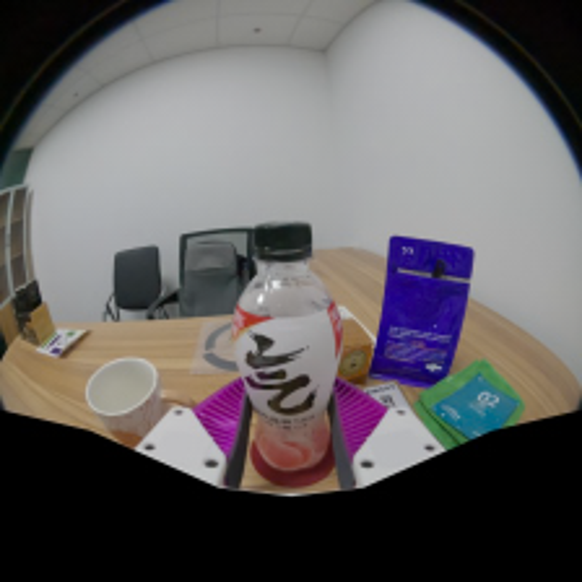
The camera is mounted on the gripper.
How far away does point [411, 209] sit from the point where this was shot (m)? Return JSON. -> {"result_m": 0.836}
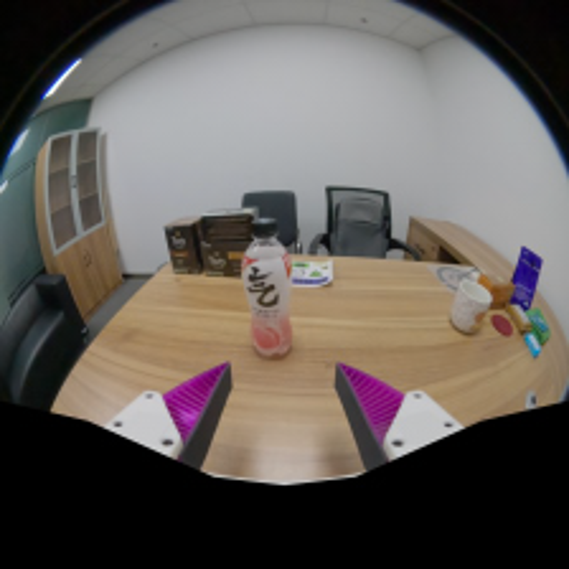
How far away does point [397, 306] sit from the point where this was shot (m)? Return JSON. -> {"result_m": 0.450}
